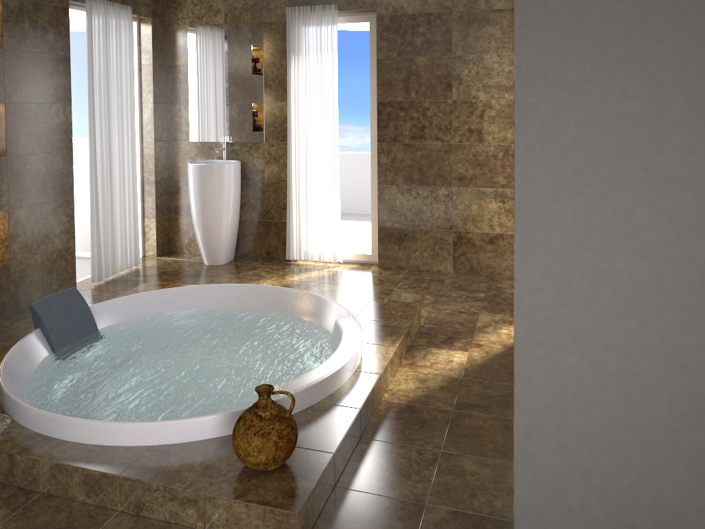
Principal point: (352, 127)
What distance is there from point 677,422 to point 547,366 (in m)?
0.21

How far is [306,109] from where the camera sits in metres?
5.19

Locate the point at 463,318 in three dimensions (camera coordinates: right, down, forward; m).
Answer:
(0.72, 1.24, 3.86)

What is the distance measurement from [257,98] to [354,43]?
49.3ft

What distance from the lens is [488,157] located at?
4773 millimetres

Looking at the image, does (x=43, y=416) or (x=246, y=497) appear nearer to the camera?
(x=246, y=497)

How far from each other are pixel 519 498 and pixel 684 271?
0.48 meters

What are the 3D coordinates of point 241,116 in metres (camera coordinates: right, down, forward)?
(-1.00, -0.10, 5.41)

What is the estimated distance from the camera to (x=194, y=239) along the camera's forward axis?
5616mm

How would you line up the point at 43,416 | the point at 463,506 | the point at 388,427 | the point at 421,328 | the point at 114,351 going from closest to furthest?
the point at 463,506, the point at 43,416, the point at 388,427, the point at 114,351, the point at 421,328

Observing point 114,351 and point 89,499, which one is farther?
point 114,351

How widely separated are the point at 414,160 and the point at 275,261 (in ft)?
5.13

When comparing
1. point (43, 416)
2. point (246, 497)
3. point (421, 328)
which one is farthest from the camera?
point (421, 328)

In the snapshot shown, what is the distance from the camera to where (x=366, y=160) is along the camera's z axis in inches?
306

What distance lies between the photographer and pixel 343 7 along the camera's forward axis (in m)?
5.09

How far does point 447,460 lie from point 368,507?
1.36 ft

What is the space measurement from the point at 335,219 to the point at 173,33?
2.33 metres

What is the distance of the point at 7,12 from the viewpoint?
3.96m

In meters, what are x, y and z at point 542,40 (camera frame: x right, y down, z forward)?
(0.32, -0.14, 0.99)

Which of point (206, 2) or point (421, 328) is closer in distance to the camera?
point (421, 328)

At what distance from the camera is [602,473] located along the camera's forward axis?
988 millimetres

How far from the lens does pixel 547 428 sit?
1.01 metres

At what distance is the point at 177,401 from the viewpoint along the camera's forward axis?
104 inches
